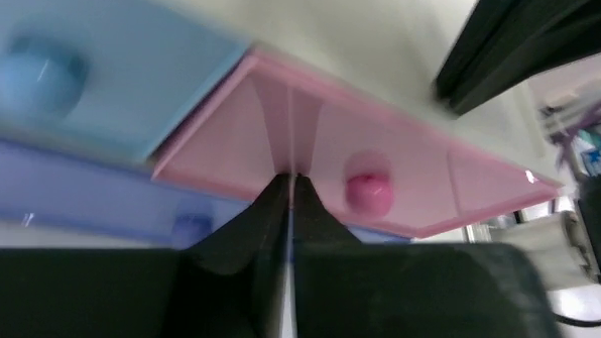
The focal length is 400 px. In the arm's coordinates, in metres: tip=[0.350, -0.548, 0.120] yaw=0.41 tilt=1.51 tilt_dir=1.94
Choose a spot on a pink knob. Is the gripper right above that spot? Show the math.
Pink knob: pixel (369, 192)
Spot straight below the gripper: (289, 185)
Offset right in the picture ~ 0.027 m
Offset up in the picture ~ -0.002 m
Picture right, in the arm's axes = (cos(yaw), sin(yaw)) = (cos(0.41), sin(0.41)) = (0.917, 0.399)
Picture up, in the arm's axes = (-sin(yaw), cos(yaw)) = (-0.399, 0.917)
Move = offset right * picture right + offset up * picture up = 0.027 * (0.917, 0.399) + (-0.002) * (-0.399, 0.917) = (0.026, 0.009) m
New position = tip + move = (0.350, -0.548) + (0.026, 0.009) = (0.376, -0.539) m
Length of the move = sqrt(0.026**2 + 0.009**2) = 0.028 m
Lined up (within 0.02 m)? 0.028 >= 0.02, so no
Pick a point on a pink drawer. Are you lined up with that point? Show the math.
Pink drawer: pixel (275, 118)
Spot straight below the gripper: (289, 185)
Offset right in the picture ~ -0.026 m
Offset up in the picture ~ -0.003 m
Picture right, in the arm's axes = (cos(yaw), sin(yaw)) = (cos(0.41), sin(0.41)) = (0.917, 0.399)
Picture up, in the arm's axes = (-sin(yaw), cos(yaw)) = (-0.399, 0.917)
Move = offset right * picture right + offset up * picture up = -0.026 * (0.917, 0.399) + (-0.003) * (-0.399, 0.917) = (-0.023, -0.013) m
New position = tip + move = (0.350, -0.548) + (-0.023, -0.013) = (0.327, -0.561) m
Length of the move = sqrt((-0.023)**2 + (-0.013)**2) = 0.026 m
Lined up (within 0.02 m)? 0.026 >= 0.02, so no
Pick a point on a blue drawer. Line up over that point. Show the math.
Blue drawer: pixel (152, 61)
Spot straight below the gripper: (289, 185)
Offset right in the picture ~ -0.062 m
Offset up in the picture ~ -0.002 m
Picture right, in the arm's axes = (cos(yaw), sin(yaw)) = (cos(0.41), sin(0.41)) = (0.917, 0.399)
Picture up, in the arm's axes = (-sin(yaw), cos(yaw)) = (-0.399, 0.917)
Move = offset right * picture right + offset up * picture up = -0.062 * (0.917, 0.399) + (-0.002) * (-0.399, 0.917) = (-0.056, -0.027) m
New position = tip + move = (0.350, -0.548) + (-0.056, -0.027) = (0.294, -0.575) m
Length of the move = sqrt((-0.056)**2 + (-0.027)**2) = 0.062 m
Lined up before the move (within 0.02 m)? 0.062 >= 0.02, so no
